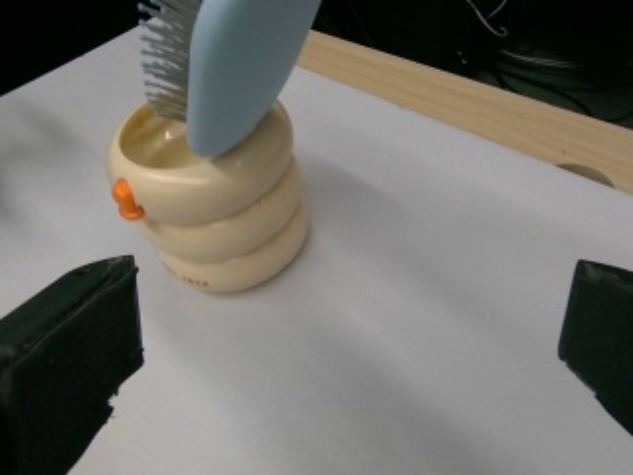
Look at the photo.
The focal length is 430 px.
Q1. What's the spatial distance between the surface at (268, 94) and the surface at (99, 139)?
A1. 30.2 cm

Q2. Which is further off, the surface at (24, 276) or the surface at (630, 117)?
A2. The surface at (630, 117)

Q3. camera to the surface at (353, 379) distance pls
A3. 23.0 cm

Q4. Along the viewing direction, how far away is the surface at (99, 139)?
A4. 40.7 cm

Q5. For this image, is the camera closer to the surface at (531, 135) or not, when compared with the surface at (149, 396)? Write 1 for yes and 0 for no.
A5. 0

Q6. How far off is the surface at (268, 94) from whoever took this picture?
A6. 17.4 cm

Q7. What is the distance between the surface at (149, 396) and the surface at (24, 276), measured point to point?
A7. 15.1 cm

